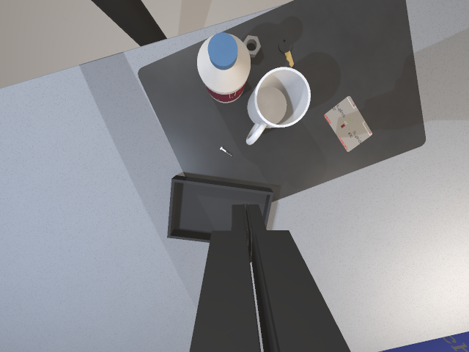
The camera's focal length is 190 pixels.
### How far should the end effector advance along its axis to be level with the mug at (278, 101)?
215 millimeters

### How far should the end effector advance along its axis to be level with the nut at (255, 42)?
212 millimeters

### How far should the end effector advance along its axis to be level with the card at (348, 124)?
218 millimeters

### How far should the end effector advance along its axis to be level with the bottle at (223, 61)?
78 millimeters

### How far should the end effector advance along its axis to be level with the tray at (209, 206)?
204 millimeters

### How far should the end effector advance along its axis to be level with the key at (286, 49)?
219 millimeters

